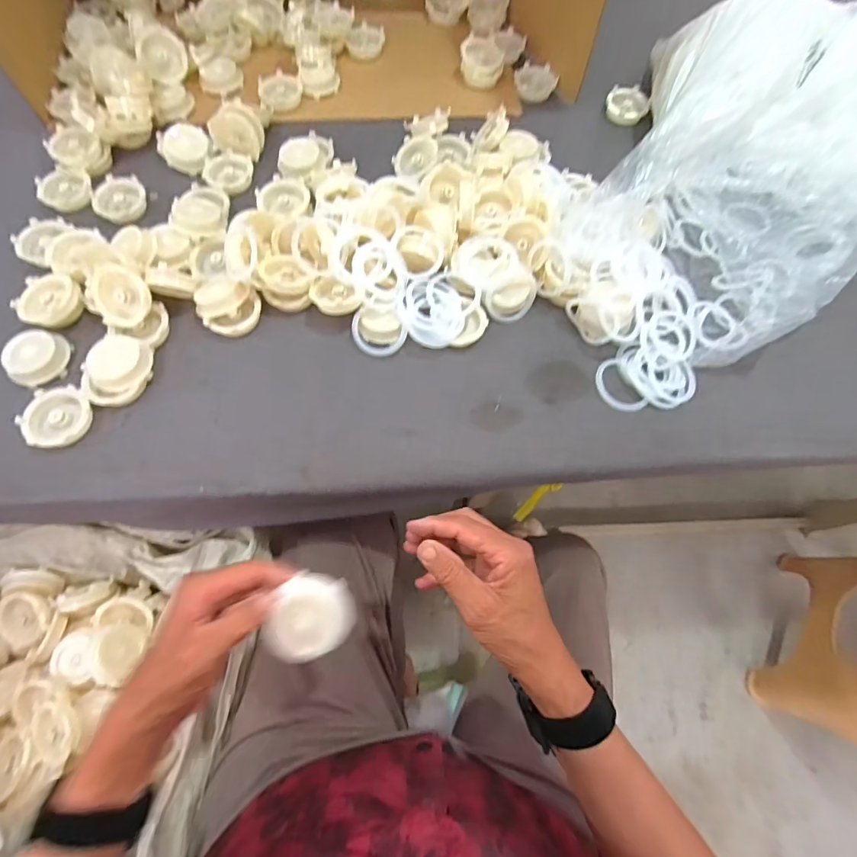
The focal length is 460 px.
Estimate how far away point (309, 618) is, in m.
0.318
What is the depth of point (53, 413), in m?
0.423
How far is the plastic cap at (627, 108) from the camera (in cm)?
64.3
